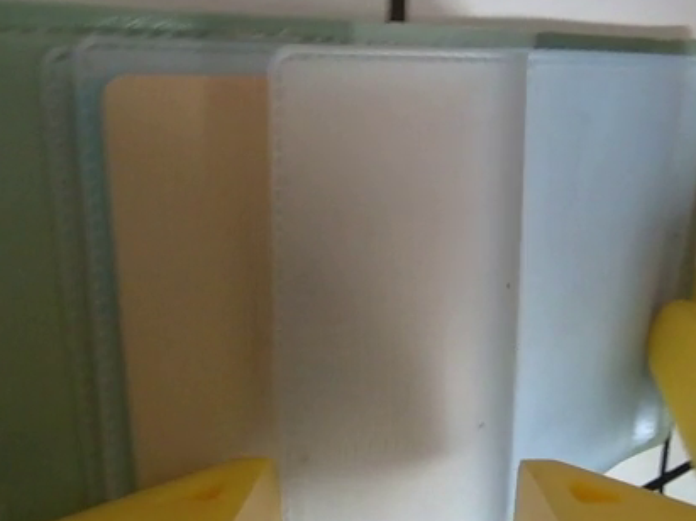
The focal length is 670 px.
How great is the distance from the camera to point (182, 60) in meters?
0.086

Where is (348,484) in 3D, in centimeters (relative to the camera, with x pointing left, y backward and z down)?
(0.0, -11.2, 3.7)

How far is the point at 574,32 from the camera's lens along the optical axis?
0.132m

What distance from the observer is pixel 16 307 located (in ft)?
0.273

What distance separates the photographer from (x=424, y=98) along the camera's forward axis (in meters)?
0.104

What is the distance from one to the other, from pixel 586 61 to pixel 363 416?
80 mm

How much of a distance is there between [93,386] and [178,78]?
0.042 m

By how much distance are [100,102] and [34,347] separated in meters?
0.031

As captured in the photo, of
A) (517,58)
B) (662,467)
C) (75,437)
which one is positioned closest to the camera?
(75,437)

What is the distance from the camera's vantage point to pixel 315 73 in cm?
9.4

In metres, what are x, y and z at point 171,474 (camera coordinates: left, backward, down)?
(0.025, -0.097, 0.030)

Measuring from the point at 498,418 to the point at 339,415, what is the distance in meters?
0.037

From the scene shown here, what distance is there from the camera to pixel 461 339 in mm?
118

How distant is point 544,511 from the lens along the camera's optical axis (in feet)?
0.258

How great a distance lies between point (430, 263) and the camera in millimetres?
110

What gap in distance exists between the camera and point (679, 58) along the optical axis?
0.473ft

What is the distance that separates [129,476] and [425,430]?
0.163 feet

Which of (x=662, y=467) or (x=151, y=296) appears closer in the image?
(x=151, y=296)

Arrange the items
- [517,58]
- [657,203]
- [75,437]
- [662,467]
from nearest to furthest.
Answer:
[75,437] → [517,58] → [657,203] → [662,467]

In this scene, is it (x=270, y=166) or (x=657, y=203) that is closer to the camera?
(x=270, y=166)

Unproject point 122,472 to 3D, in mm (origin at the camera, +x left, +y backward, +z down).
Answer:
(31, -94, 29)

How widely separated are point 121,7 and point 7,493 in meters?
0.063

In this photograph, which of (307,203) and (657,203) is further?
(657,203)
